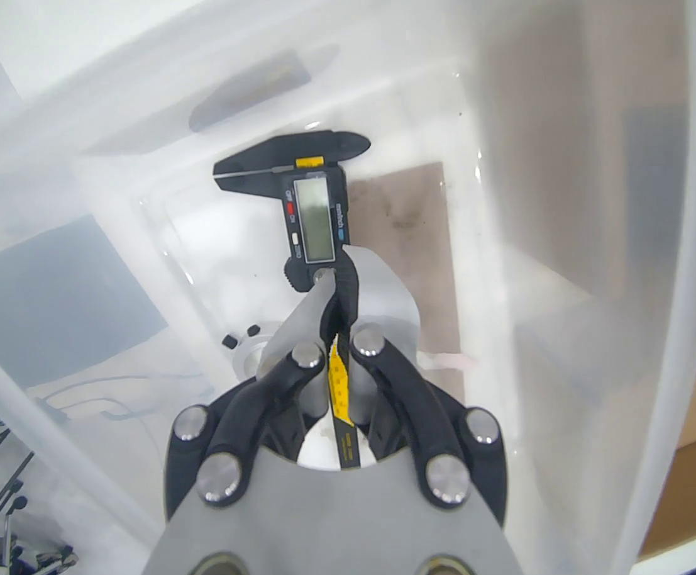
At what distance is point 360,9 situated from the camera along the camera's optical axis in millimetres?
114

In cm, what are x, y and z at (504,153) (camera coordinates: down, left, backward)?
(-6.1, -7.2, -13.4)

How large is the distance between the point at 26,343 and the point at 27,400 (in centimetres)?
15.4

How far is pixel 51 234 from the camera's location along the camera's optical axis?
151 mm

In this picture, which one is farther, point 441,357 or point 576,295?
point 441,357

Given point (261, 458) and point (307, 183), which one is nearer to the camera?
point (261, 458)

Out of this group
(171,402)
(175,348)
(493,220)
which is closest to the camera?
(493,220)

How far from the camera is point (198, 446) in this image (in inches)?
2.62

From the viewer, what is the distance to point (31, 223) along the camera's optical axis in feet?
0.48

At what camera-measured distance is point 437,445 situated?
0.06 metres

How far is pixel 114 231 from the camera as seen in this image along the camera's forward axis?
0.15 metres

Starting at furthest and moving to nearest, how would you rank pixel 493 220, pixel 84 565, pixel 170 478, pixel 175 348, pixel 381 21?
pixel 84 565, pixel 175 348, pixel 493 220, pixel 381 21, pixel 170 478

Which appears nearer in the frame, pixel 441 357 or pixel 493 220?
pixel 493 220

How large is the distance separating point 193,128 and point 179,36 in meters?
0.04

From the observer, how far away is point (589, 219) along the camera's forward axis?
96 mm

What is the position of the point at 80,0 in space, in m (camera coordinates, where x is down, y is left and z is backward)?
(-0.122, 0.114, -0.105)

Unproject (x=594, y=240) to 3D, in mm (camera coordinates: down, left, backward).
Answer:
(-16, -81, -97)

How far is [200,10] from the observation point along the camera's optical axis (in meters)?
0.11

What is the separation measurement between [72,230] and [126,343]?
7.5 centimetres

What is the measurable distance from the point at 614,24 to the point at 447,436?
0.327 feet

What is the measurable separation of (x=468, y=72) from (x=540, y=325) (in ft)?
0.42

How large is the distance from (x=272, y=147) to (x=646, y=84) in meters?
0.11

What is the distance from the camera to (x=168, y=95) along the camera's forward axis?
0.12 meters
